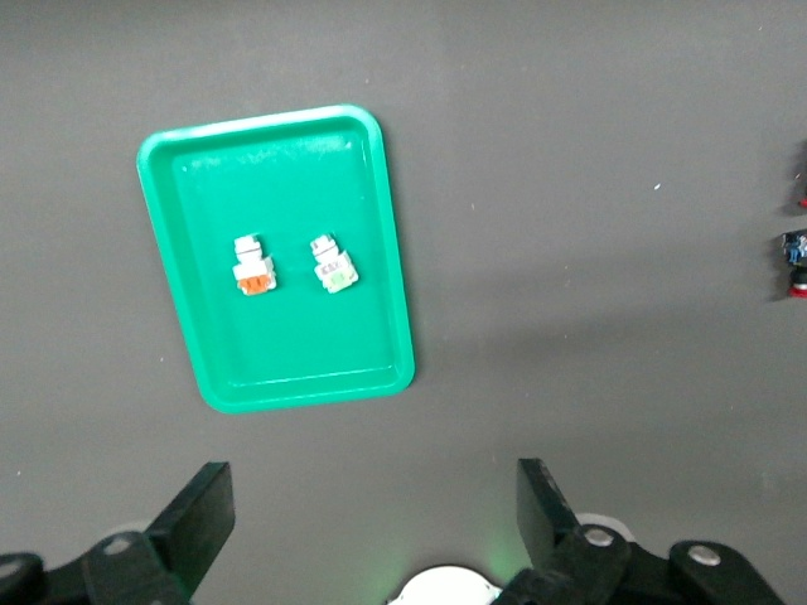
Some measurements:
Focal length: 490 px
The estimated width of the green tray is 26.3 centimeters.
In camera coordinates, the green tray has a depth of 54.6 centimeters.
